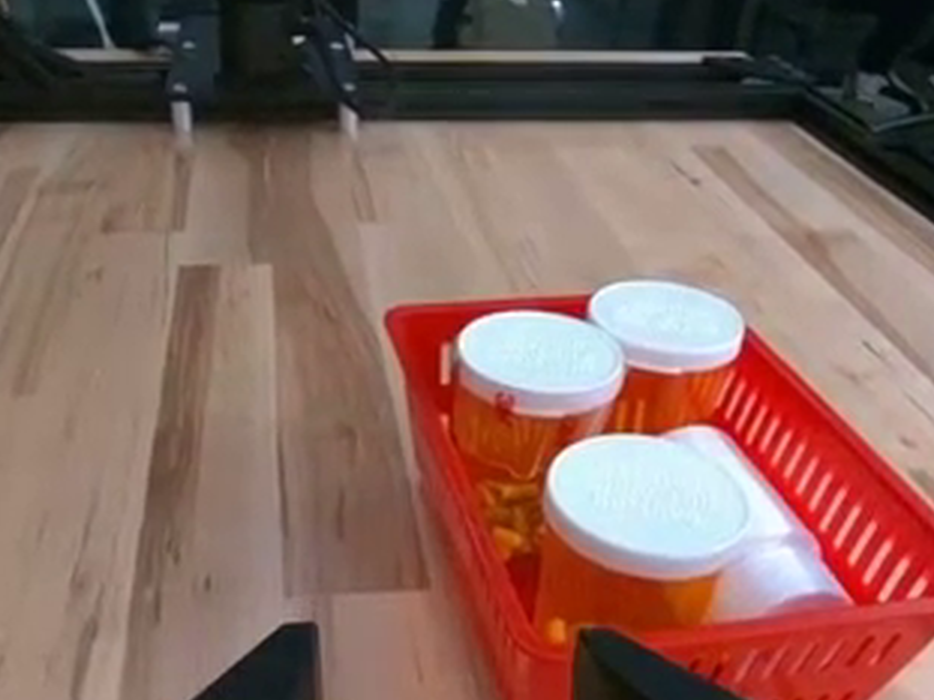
**Was the camera aimed too far left to have the slotted red basket at pixel (809, 662) centred?
A: no
B: yes**
B

**Should the operator aim the camera further left or right to push the slotted red basket at pixel (809, 662) out of the frame sooner?
A: right
B: left**
B

**If the left and right halves of the photo were swapped, would the white cap at pixel (647, 509) end up in the right half?
A: no
B: yes**
A

